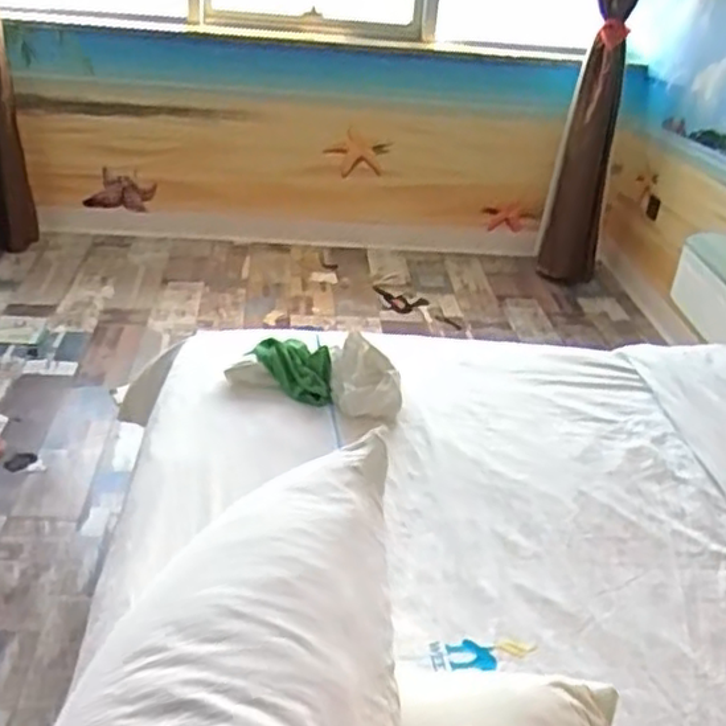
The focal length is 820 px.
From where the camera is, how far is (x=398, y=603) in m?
1.06

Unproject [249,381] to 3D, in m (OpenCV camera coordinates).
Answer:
(-0.207, 0.034, 1.487)

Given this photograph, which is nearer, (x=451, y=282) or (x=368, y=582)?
(x=368, y=582)

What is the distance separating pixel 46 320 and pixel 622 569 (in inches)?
74.38

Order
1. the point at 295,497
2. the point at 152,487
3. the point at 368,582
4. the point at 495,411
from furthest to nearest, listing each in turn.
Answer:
the point at 495,411 > the point at 152,487 > the point at 295,497 > the point at 368,582

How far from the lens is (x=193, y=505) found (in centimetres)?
119.9

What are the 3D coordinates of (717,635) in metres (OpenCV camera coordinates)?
(0.465, 0.358, 1.064)

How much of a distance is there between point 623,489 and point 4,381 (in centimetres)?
163.8

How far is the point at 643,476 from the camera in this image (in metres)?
1.35

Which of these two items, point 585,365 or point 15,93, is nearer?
point 585,365

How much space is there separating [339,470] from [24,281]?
2.11 metres

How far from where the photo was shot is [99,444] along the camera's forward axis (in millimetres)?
2035

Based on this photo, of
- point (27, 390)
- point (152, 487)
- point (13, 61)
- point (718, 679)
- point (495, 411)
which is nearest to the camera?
point (718, 679)

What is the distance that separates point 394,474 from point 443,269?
174.4cm

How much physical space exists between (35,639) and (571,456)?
1.05 m

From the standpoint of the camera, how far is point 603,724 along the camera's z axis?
2.781ft

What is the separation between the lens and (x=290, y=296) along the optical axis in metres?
2.81

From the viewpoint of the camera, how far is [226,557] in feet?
2.31

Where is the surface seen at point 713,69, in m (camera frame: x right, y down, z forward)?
(1.051, -0.879, 2.476)

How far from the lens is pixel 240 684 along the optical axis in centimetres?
54.8

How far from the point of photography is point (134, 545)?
3.773 ft

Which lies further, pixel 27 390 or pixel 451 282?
pixel 451 282

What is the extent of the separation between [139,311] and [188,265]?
0.38 meters
